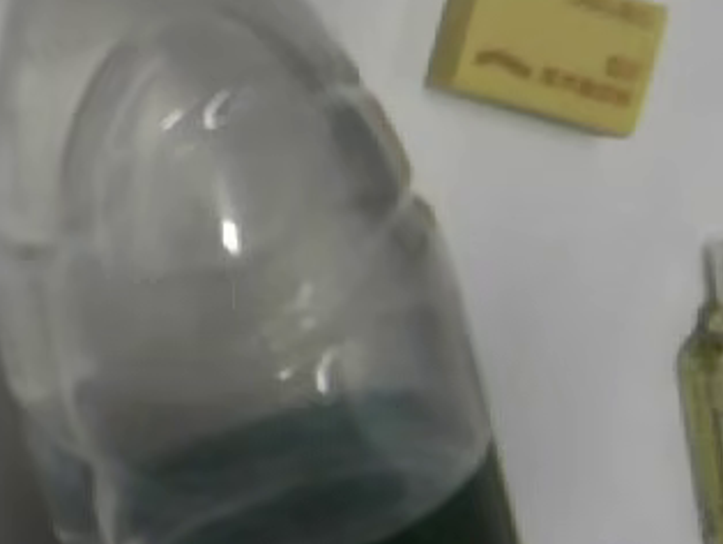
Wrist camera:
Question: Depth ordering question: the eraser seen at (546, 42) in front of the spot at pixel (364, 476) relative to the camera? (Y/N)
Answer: N

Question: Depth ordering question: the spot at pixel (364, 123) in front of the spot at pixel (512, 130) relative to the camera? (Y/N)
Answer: Y

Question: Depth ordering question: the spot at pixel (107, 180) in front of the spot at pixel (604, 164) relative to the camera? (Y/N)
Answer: Y

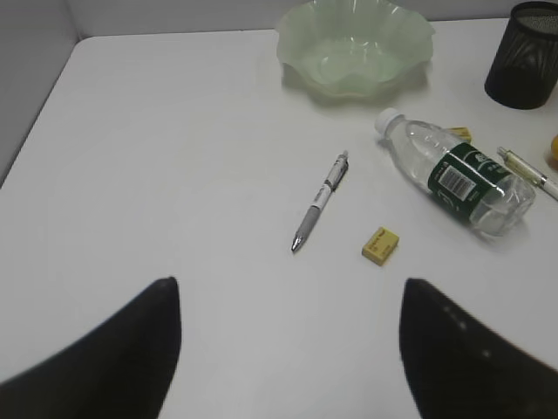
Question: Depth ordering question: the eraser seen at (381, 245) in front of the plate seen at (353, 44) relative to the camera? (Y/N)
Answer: Y

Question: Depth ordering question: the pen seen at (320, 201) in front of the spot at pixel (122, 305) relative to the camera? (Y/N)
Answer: N

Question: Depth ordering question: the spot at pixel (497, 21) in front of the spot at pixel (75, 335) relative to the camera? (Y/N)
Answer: N

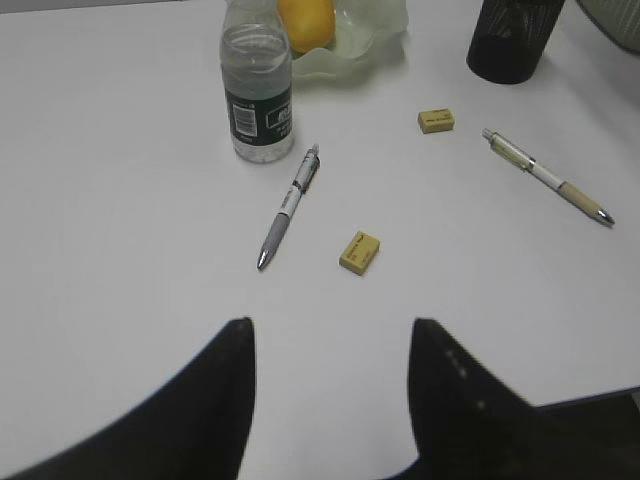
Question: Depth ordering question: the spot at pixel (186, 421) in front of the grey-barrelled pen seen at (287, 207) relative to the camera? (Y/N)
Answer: Y

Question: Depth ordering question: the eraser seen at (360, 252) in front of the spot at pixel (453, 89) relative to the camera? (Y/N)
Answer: Y

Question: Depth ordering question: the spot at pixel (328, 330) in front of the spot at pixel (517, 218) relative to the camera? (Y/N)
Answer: Y

